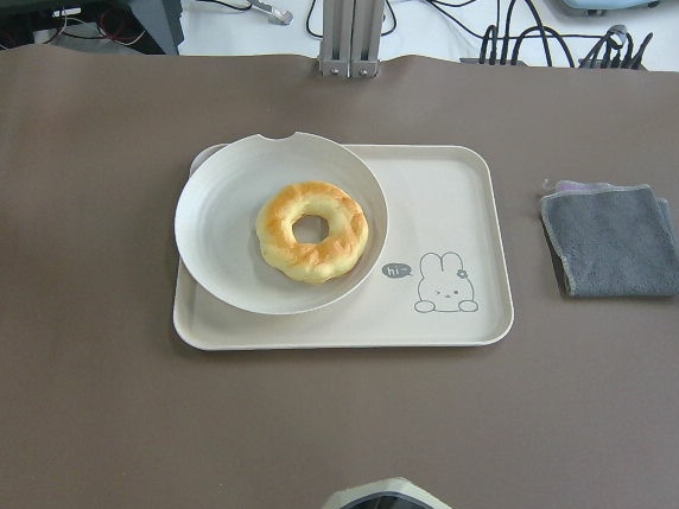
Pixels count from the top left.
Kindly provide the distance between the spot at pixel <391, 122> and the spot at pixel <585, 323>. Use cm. Roughly 29.2 cm in a straight line.
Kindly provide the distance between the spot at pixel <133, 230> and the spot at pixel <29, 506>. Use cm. Roughly 24.8 cm in a straight line.
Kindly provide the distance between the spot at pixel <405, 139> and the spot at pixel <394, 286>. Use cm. Roughly 17.8 cm in a straight line.
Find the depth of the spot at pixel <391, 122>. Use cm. It's about 61.5 cm away.
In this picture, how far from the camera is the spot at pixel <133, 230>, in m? The depth is 0.538 m.
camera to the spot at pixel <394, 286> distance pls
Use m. The spot at pixel <394, 286> sits about 0.522 m away.
